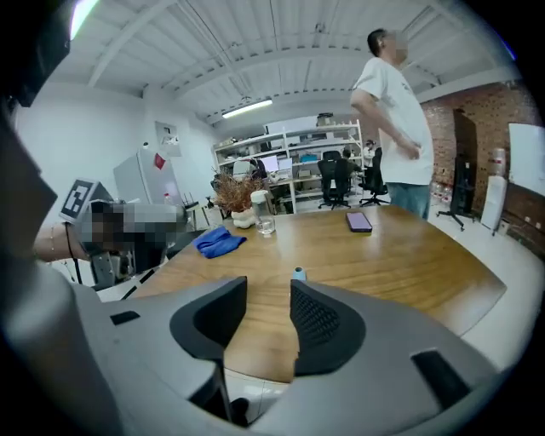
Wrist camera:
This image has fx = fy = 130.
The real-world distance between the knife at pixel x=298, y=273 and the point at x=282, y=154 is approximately 3.22 m.
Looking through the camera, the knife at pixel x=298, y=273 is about 0.25 m away.
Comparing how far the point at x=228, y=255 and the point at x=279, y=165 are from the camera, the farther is the point at x=279, y=165.
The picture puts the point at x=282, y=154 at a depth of 3.00 m.
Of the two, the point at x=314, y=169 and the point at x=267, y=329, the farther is the point at x=314, y=169.
